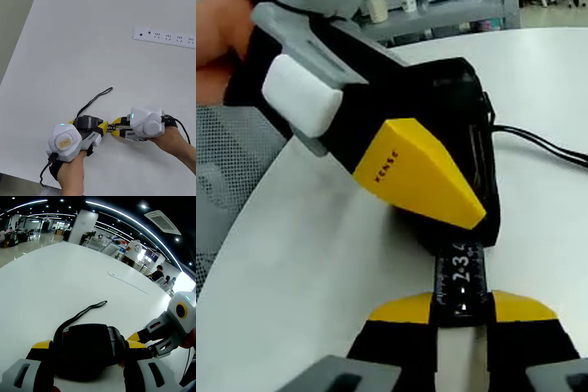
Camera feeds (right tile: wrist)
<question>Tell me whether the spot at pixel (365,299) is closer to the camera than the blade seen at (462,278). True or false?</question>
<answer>false</answer>
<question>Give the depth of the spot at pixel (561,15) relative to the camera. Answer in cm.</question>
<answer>250 cm</answer>
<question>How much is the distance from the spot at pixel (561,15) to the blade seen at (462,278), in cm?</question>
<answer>387 cm</answer>
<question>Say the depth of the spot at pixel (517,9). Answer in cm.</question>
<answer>68 cm</answer>
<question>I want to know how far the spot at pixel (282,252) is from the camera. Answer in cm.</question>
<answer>20 cm</answer>
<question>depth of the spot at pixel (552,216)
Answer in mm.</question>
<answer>143 mm</answer>
